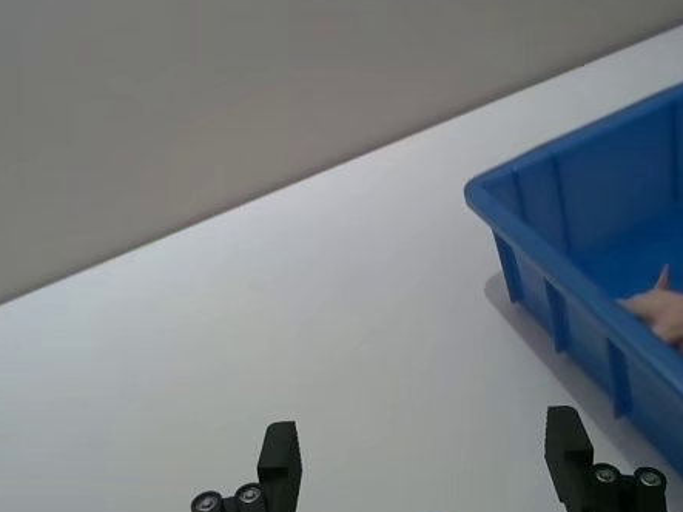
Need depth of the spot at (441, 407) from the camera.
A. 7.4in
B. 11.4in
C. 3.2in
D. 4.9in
B
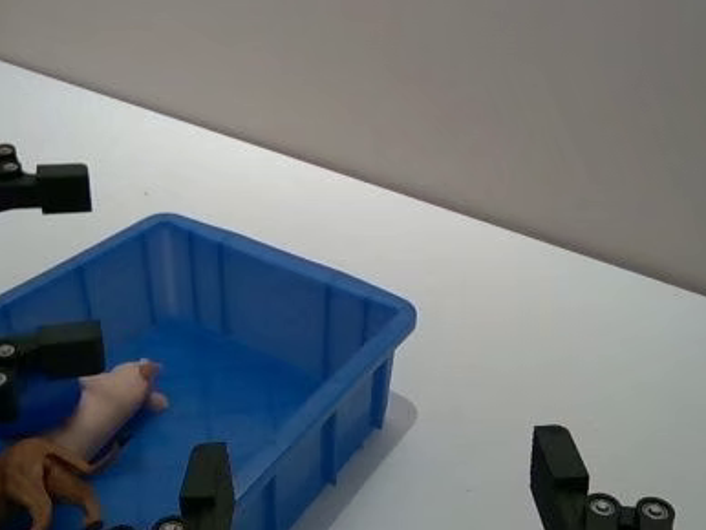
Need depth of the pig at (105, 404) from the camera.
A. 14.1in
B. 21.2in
A
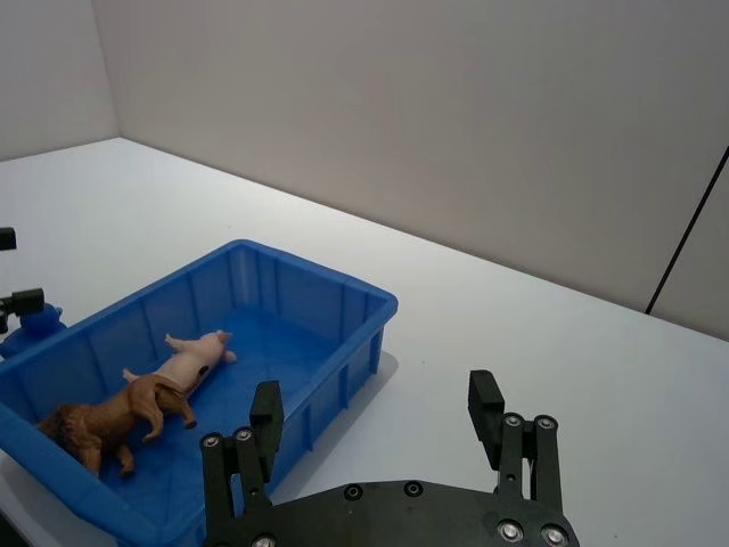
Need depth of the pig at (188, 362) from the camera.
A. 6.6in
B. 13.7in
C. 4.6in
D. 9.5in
B
